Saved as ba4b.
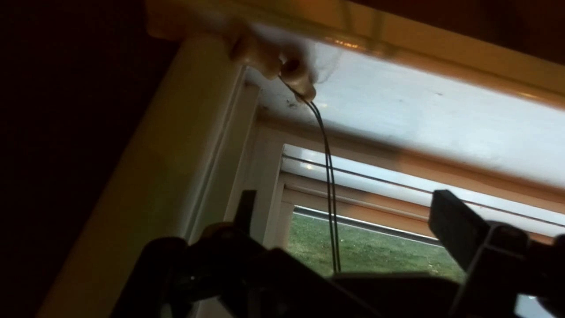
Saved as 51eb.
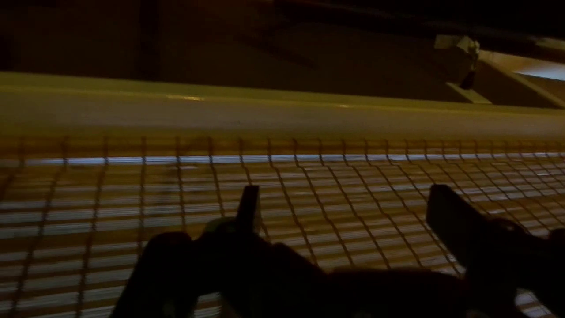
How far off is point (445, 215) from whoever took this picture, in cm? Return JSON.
{"answer_cm": 14.6}
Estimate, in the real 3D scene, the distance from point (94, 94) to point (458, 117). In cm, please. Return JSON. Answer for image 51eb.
{"answer_cm": 67.5}
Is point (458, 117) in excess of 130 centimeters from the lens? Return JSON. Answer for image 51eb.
{"answer": false}
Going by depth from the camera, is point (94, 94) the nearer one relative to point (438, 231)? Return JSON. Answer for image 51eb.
{"answer": false}
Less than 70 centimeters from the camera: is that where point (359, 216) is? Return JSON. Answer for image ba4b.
{"answer": true}
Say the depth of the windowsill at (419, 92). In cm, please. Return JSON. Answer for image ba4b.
{"answer_cm": 22.4}
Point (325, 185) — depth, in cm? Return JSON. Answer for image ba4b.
{"answer_cm": 30.7}
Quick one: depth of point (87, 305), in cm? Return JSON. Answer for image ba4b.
{"answer_cm": 12.5}
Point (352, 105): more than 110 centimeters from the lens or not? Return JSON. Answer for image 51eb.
{"answer": false}
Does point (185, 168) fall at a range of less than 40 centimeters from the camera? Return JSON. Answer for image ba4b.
{"answer": true}
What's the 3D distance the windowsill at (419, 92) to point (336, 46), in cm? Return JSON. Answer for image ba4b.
{"answer_cm": 6.9}
